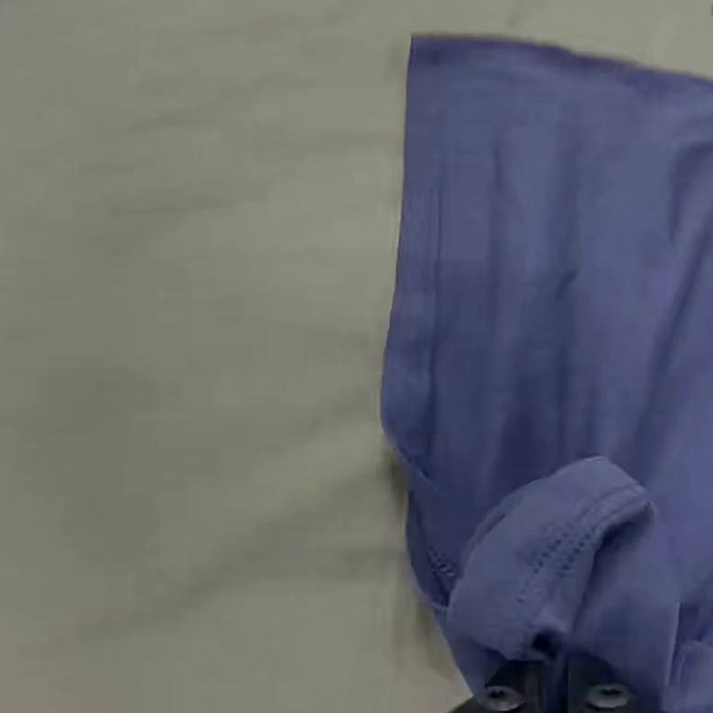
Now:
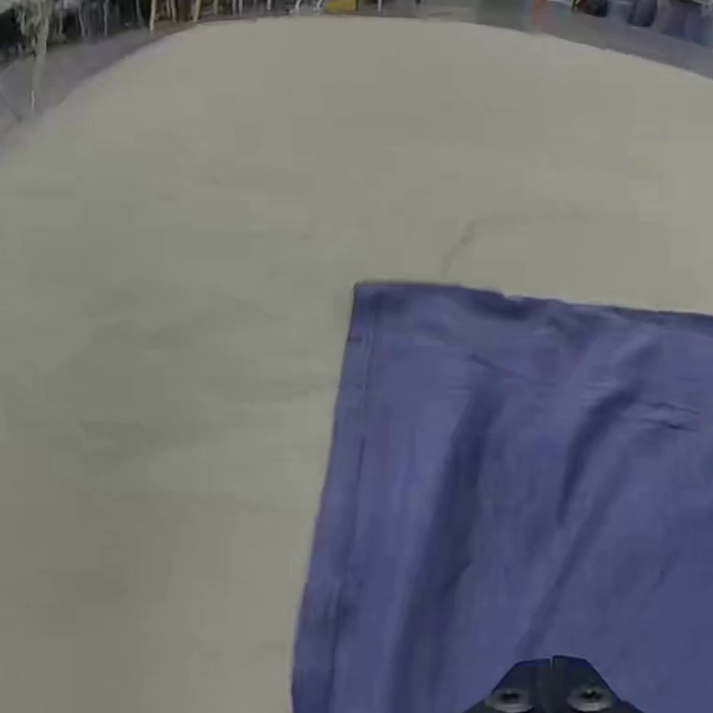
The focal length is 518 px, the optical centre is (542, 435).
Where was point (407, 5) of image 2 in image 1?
out of view
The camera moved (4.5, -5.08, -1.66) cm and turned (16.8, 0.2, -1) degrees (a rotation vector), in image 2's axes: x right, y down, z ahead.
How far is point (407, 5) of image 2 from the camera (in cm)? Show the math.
Same point in image 1: out of view, so can't triangulate
Depth by eye ≈ 351.5 cm
